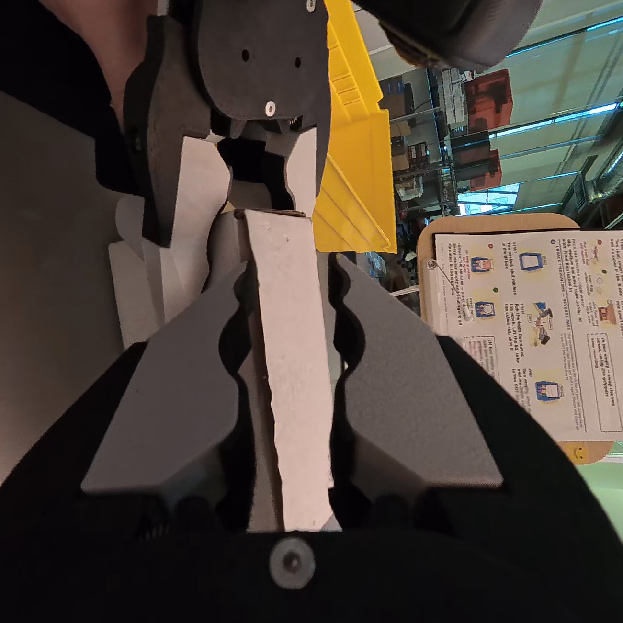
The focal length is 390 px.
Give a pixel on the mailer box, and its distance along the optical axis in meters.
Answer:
(293,357), 0.173 meters

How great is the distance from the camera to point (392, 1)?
91mm

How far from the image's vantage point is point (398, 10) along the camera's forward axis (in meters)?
0.091

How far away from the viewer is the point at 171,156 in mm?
128

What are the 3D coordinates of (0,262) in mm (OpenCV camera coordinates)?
(-137, -22, 163)

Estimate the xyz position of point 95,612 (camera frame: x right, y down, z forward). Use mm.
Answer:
(-26, 36, 47)

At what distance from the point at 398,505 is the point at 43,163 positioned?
21.6 cm

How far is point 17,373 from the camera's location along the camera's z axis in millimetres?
167

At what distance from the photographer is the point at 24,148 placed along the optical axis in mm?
174

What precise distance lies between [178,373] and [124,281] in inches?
5.89

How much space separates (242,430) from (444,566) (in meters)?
0.039

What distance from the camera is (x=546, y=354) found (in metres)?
0.536

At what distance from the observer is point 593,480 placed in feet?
14.110

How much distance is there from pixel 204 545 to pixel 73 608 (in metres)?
0.016

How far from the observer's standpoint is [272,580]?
2.00 inches
